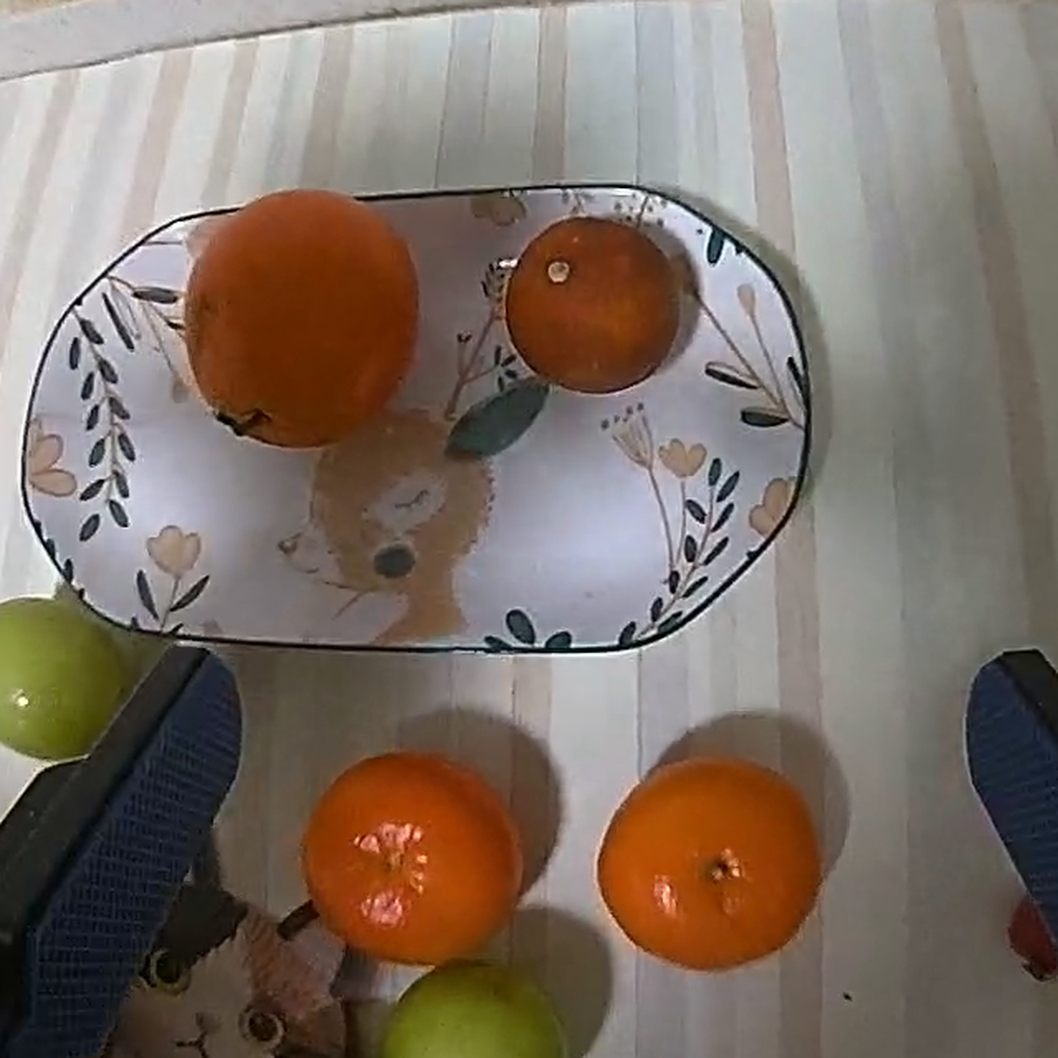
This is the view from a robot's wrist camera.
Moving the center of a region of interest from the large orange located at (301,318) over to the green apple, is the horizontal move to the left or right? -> Right
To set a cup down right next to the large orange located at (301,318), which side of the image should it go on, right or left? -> Left
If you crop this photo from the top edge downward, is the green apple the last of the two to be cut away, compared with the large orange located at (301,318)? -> Yes
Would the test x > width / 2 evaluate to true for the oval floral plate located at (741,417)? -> Yes
